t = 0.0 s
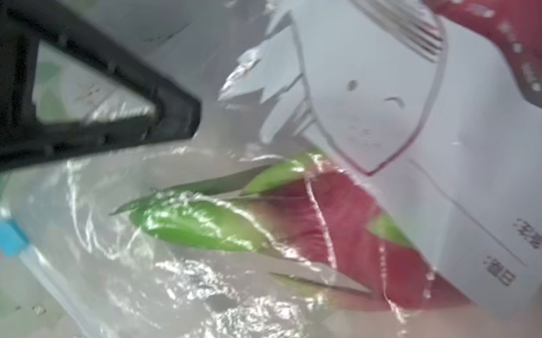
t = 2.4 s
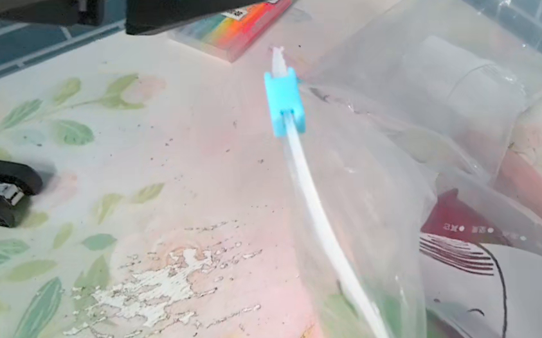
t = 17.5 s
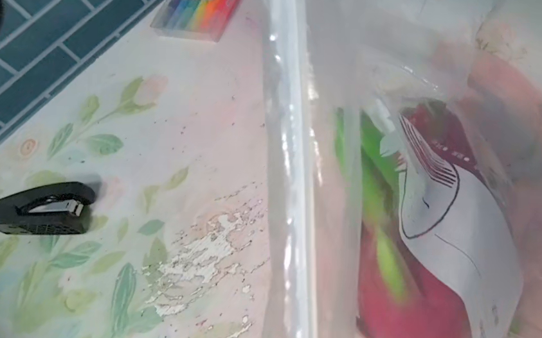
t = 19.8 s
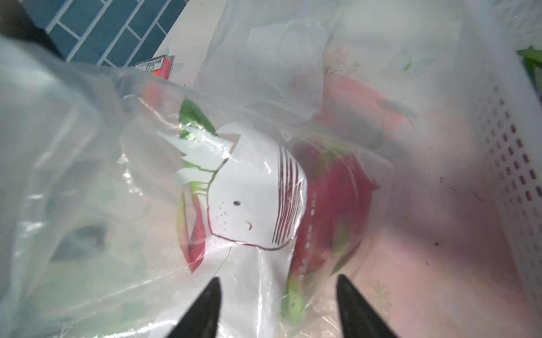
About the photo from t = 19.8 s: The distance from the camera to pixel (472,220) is 18.8 centimetres.
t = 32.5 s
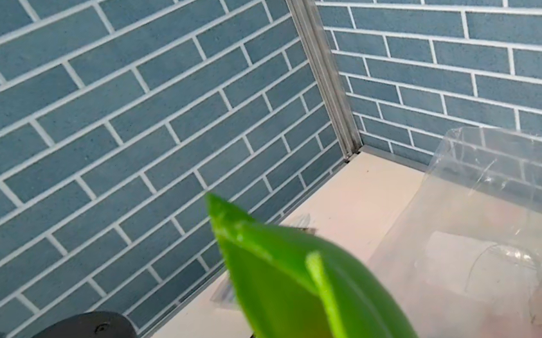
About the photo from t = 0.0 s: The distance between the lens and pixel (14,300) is 30.2 centimetres.
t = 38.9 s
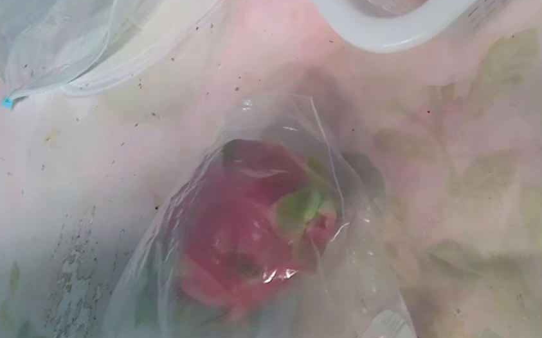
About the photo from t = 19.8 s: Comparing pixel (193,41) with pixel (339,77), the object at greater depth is pixel (193,41).
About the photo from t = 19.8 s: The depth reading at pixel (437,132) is 22.0 centimetres.
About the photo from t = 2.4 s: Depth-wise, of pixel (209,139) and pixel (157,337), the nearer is pixel (157,337).
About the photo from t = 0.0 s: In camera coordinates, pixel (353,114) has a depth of 17.0 centimetres.
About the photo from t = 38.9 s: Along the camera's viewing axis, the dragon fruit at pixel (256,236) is 26.3 centimetres out.
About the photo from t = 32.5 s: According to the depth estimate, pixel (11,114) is 59.0 centimetres from the camera.
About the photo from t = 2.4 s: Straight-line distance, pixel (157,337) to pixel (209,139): 18.5 centimetres.
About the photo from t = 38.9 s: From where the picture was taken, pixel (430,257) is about 25.0 centimetres away.
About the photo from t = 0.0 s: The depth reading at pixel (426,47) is 16.2 centimetres.
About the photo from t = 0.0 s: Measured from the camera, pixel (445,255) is 15.6 centimetres away.
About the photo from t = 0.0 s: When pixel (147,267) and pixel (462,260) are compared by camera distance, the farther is pixel (147,267).
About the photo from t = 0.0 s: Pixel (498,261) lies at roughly 14.7 centimetres from the camera.
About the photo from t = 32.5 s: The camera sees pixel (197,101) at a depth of 69.9 centimetres.
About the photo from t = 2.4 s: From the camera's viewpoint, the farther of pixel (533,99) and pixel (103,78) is pixel (103,78).
